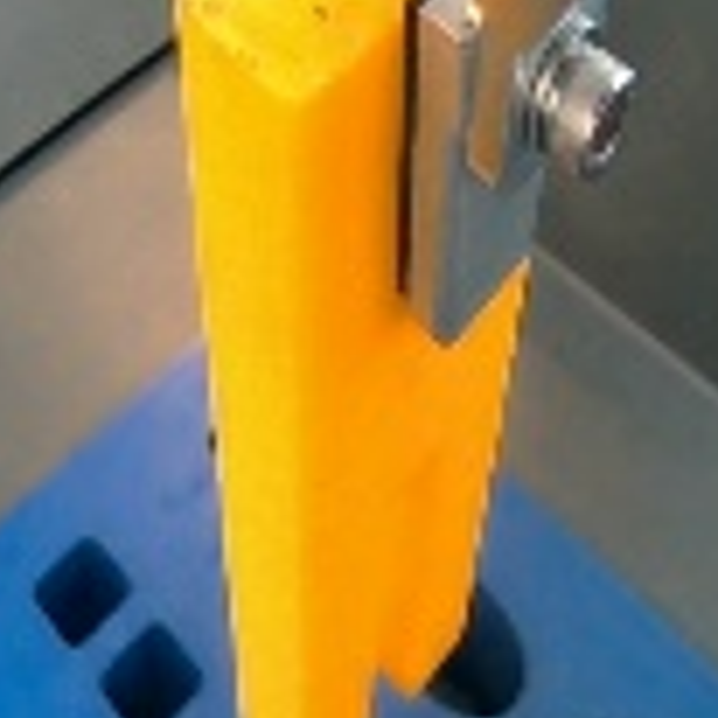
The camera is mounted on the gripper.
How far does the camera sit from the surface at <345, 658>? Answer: ~19.9 cm
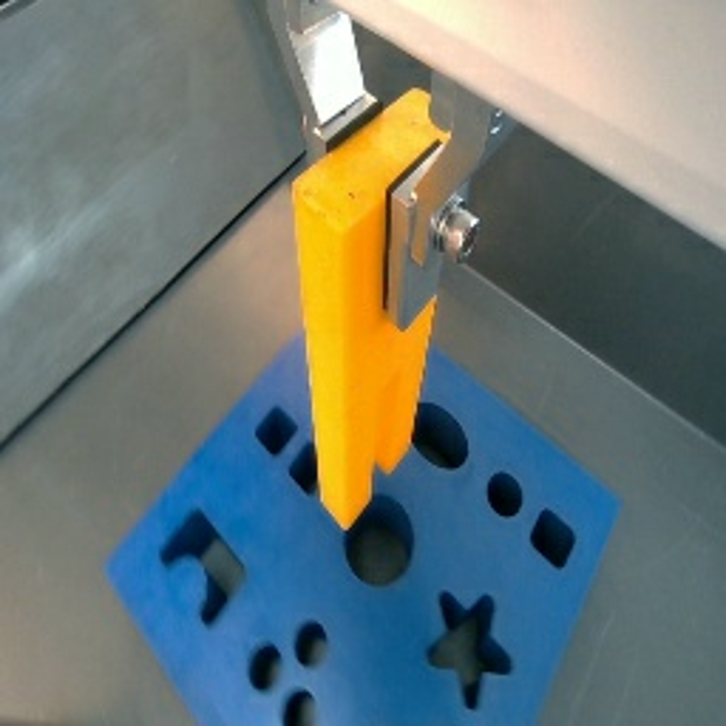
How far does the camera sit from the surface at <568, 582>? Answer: ~25.4 cm
